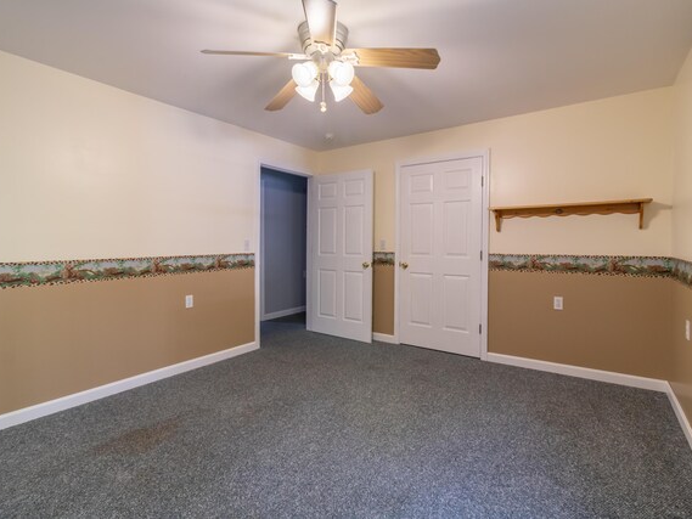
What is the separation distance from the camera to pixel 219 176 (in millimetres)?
3424

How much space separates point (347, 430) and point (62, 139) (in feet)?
9.09

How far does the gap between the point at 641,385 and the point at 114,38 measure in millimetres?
4431

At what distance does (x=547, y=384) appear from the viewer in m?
2.80

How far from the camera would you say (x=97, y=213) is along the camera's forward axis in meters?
2.64

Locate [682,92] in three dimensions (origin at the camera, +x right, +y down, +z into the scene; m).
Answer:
(2.28, -1.13, 2.30)

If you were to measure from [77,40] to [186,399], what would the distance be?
7.99 ft

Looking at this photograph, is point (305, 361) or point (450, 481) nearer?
point (450, 481)

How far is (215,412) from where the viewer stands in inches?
93.3

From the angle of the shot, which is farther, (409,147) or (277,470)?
(409,147)

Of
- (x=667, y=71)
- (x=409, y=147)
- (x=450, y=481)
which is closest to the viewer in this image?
(x=450, y=481)

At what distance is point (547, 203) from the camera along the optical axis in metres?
3.06

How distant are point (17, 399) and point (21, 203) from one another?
1.27 m

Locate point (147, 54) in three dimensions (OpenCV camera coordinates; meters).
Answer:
(-1.26, -1.31, 2.23)

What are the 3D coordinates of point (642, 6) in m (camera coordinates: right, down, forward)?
(1.50, -1.28, 1.72)

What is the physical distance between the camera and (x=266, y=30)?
196cm

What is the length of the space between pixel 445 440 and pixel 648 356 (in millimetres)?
1966

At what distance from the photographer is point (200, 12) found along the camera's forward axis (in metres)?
1.83

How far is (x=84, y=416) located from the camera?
2347 millimetres

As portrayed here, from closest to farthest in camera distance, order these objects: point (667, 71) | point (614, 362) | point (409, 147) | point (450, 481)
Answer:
point (450, 481) → point (667, 71) → point (614, 362) → point (409, 147)

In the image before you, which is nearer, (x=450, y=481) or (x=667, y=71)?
(x=450, y=481)

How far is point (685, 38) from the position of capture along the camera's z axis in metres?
1.96

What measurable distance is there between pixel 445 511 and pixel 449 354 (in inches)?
86.3
